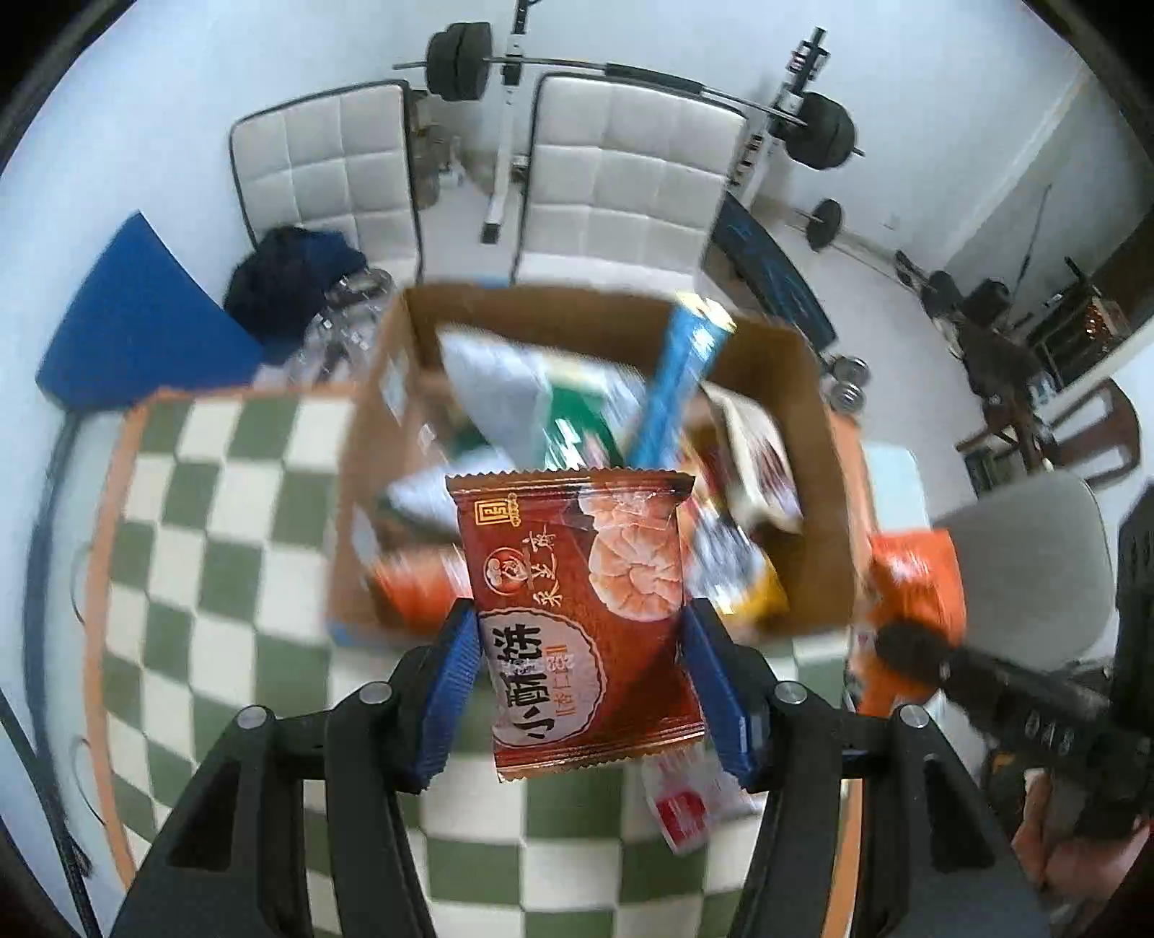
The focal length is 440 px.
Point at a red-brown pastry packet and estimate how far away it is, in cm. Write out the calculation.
Location: (578, 614)
Edge pixels: (481, 629), (683, 596)
Size in the image = √((683 − 481)² + (629 − 596)²) = 205 px
Actual size ≈ 5.4 cm
Depth = focal length × actual size ÷ size in the image = 440 × 5.4 ÷ 205 = 11.6 cm
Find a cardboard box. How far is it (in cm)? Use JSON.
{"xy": [823, 462], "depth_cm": 30.4}
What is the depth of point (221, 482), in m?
0.324
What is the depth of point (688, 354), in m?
0.304
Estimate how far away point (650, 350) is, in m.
0.365
